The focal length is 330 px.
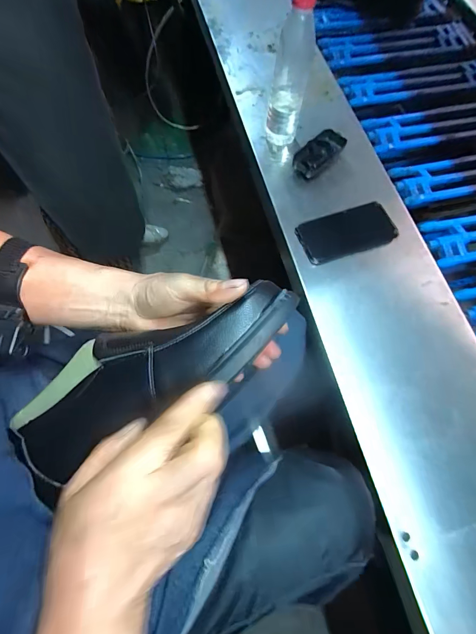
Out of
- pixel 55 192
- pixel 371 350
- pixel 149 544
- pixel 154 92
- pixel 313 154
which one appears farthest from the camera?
pixel 154 92

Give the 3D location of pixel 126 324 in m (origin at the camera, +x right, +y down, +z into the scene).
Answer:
(-0.105, 0.007, 0.309)

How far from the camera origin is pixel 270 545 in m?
0.354

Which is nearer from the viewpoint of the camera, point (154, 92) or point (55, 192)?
point (55, 192)

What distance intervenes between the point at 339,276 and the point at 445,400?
238 millimetres

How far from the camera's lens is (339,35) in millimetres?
921

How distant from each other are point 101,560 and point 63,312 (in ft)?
0.658

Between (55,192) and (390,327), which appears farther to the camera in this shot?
(55,192)

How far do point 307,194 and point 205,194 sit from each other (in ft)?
3.841

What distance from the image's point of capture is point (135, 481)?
20.2 cm

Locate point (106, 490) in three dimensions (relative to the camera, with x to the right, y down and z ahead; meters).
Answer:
(-0.080, 0.106, 0.199)

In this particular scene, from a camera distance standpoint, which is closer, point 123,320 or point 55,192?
point 123,320

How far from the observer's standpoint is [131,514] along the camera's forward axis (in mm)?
195

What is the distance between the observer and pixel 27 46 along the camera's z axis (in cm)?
51.0

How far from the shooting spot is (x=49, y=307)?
0.977 feet

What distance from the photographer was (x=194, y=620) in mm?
327

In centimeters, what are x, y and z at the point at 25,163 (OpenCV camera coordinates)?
(-43.0, -31.1, 66.2)

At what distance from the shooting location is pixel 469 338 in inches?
20.03

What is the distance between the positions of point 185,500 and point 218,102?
1802 millimetres

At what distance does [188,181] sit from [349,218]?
1.267 m

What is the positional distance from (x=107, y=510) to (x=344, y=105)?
888mm

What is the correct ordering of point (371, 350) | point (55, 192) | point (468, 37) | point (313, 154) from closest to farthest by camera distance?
point (371, 350), point (313, 154), point (55, 192), point (468, 37)

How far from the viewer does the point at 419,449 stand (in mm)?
443
